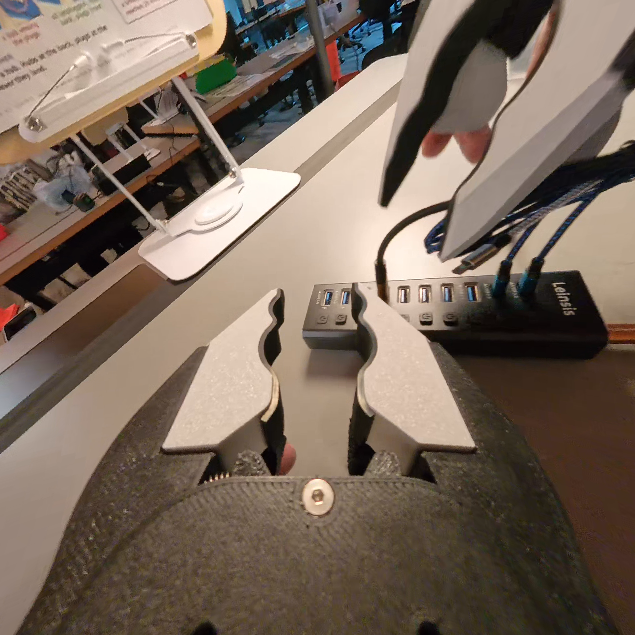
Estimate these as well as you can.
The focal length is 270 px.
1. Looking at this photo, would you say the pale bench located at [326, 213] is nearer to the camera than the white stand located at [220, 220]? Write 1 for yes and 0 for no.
1
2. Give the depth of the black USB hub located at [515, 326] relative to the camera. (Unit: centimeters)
It's roughly 14.6cm from the lens.
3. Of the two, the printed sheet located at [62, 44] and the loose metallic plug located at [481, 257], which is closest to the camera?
The loose metallic plug is the nearer one.
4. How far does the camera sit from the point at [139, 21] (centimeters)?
The point at [139, 21] sits about 28.5cm away.
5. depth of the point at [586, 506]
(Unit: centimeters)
Somewhere near 11.6cm.
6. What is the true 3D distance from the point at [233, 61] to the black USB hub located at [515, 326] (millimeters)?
Close to 2407mm.
